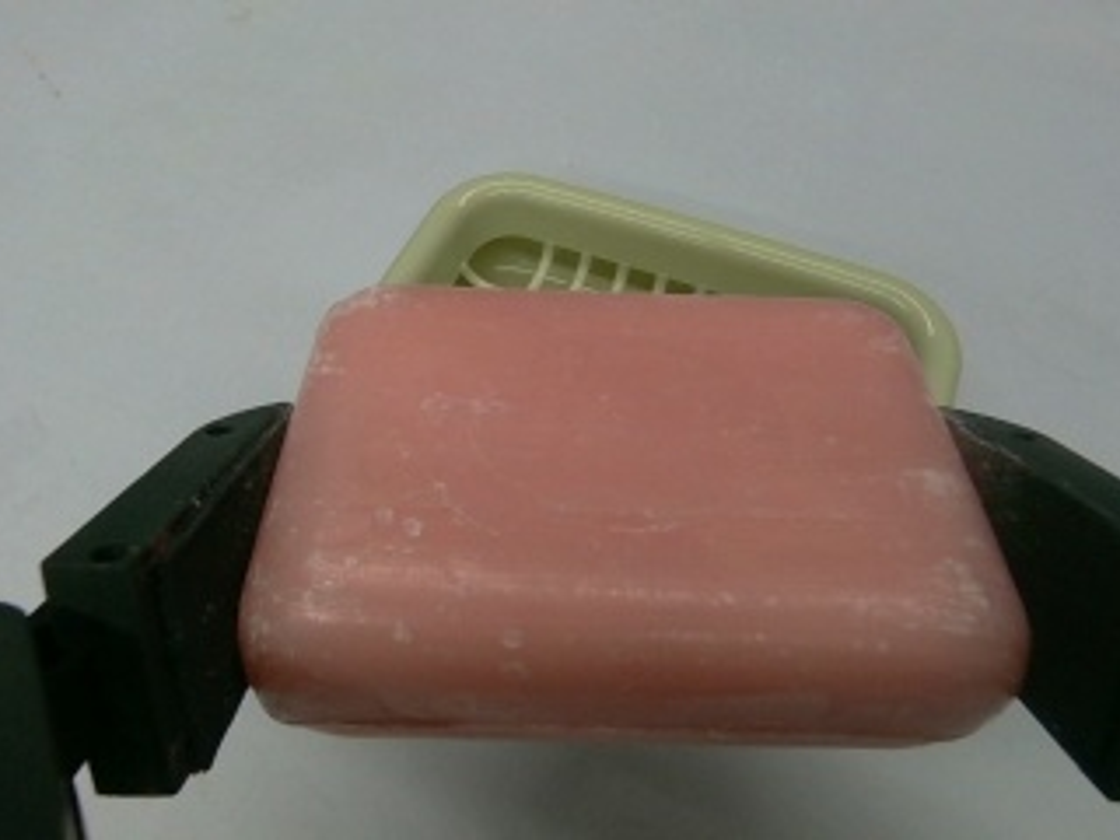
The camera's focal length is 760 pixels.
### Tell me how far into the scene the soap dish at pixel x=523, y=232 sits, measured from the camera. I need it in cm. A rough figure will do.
19 centimetres

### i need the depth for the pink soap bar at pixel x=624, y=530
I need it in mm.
72 millimetres

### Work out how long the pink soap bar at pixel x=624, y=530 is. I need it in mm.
70 millimetres

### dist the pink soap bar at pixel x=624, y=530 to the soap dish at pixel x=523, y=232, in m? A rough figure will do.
0.13 metres

